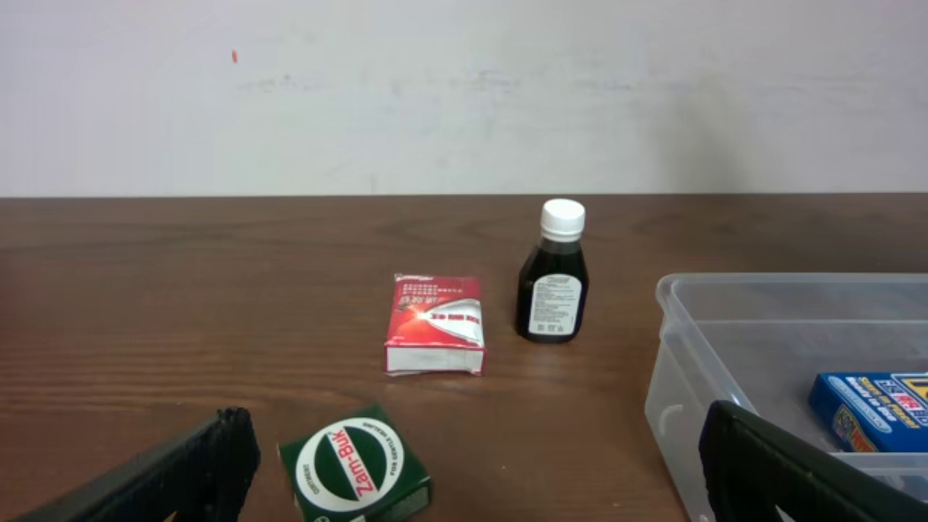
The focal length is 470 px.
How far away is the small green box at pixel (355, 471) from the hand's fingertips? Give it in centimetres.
17.4 centimetres.
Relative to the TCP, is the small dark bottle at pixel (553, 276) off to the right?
yep
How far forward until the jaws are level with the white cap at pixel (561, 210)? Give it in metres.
0.239 metres more.
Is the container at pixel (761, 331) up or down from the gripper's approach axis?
For pointing at the container at pixel (761, 331), the required vertical shift in the tool frame is down.
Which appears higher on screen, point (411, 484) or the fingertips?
The fingertips are higher in the photo.
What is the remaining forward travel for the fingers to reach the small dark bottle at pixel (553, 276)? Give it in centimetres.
Something like 23.1 centimetres.
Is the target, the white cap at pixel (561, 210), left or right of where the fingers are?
Right, as far as I can tell.
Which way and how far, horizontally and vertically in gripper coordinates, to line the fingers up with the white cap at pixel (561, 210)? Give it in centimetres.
The gripper should go 6.6 centimetres right and 4.0 centimetres down.
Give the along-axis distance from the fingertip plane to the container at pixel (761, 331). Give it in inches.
Around 6.8 inches forward.
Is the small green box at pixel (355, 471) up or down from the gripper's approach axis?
It's down.
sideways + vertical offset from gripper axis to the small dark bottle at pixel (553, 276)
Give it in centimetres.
You'd move 6.2 centimetres right and 8.7 centimetres down.
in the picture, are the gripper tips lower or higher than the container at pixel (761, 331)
In the picture, the gripper tips appear lower than the container at pixel (761, 331).
